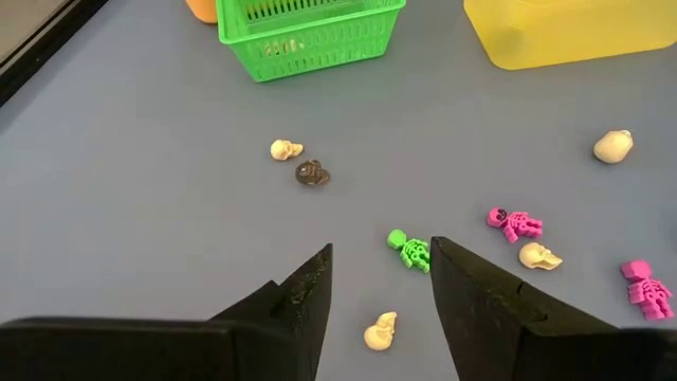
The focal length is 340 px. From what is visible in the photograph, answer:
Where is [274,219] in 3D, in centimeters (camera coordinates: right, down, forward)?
(-4.9, 1.9, 24.9)

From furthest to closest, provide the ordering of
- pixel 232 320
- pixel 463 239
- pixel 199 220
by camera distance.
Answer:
pixel 199 220 → pixel 463 239 → pixel 232 320

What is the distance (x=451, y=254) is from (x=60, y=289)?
272 mm

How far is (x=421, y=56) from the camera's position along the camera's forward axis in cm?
31.9

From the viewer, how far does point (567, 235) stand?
0.230 metres

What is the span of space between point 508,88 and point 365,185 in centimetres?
15.7

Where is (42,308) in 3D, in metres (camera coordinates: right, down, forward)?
(-0.202, 0.078, 0.230)

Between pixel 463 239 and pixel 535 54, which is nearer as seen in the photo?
pixel 463 239

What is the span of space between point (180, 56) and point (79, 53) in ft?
0.371

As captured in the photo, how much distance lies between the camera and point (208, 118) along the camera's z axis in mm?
301

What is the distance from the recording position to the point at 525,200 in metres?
0.244

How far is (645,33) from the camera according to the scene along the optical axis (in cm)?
28.3

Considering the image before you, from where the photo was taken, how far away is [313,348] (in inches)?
3.02

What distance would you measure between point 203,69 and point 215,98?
0.144 ft

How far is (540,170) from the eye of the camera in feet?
0.834

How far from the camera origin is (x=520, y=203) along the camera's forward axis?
0.243m

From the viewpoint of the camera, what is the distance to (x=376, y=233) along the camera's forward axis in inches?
9.42

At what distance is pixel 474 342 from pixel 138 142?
309mm

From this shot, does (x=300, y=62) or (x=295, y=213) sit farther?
(x=300, y=62)

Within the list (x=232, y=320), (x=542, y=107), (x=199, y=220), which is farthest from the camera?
(x=542, y=107)

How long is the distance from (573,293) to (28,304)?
1.181 ft

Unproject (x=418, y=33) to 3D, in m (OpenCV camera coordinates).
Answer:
(0.076, -0.158, 0.335)

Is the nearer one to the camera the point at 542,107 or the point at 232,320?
the point at 232,320
